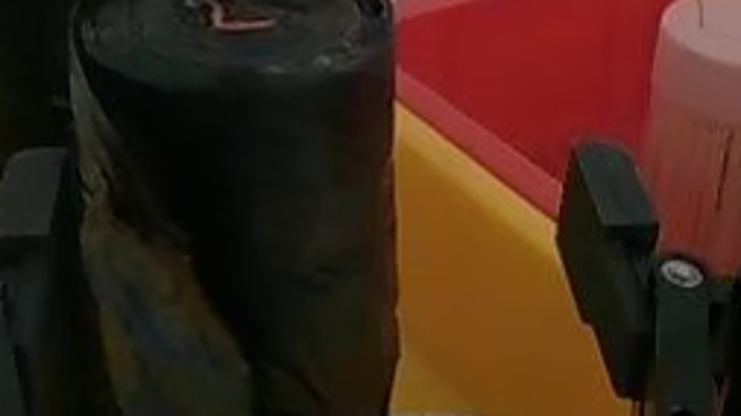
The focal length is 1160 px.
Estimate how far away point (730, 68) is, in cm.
32.4
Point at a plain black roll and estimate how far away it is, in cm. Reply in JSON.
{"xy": [232, 71], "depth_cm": 15.2}
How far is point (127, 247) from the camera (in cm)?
16.4
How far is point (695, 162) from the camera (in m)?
0.342
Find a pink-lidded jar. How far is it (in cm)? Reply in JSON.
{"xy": [739, 60], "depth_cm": 32.5}
